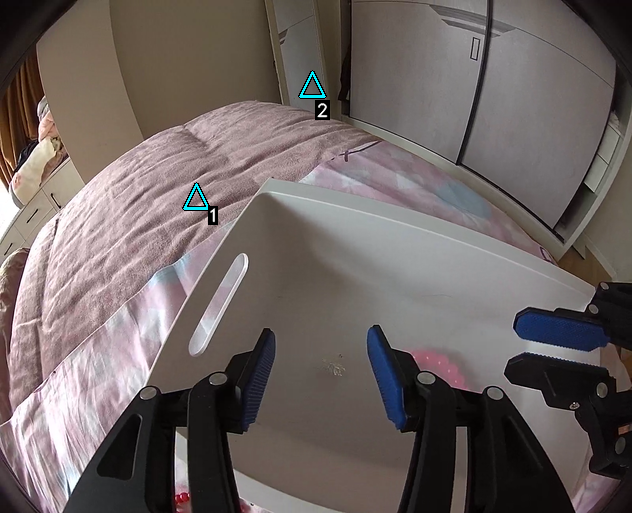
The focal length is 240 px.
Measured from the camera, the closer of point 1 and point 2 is point 1.
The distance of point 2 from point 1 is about 1.522 metres.
